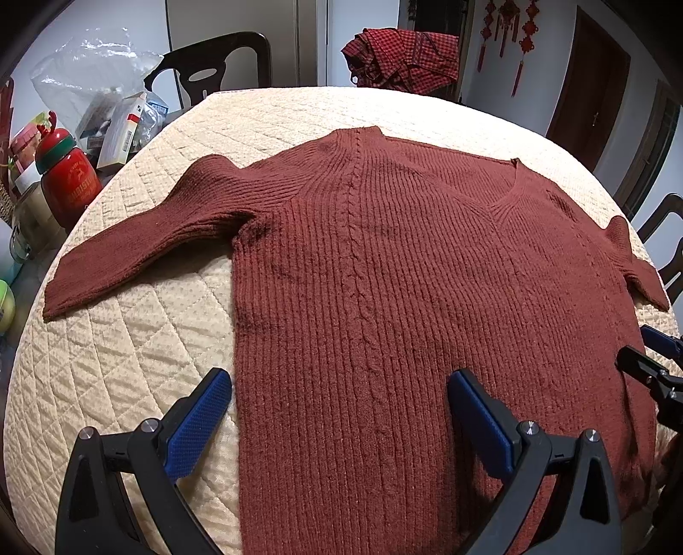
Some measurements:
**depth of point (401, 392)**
4.0 inches from the camera.

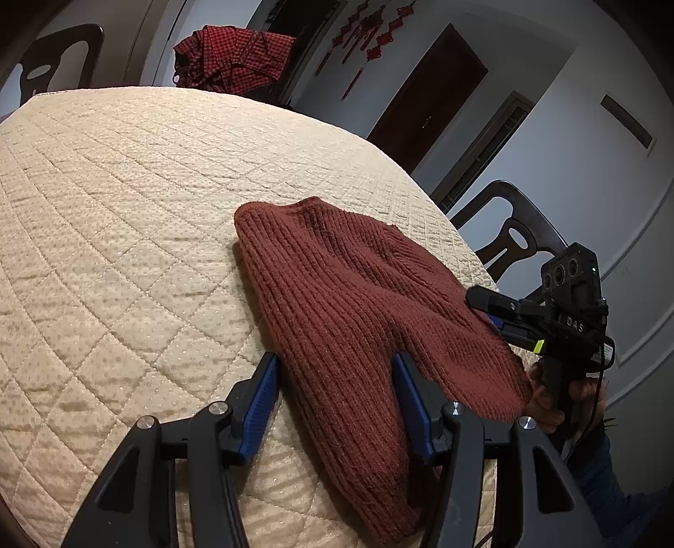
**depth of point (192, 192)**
6.8 inches from the camera.

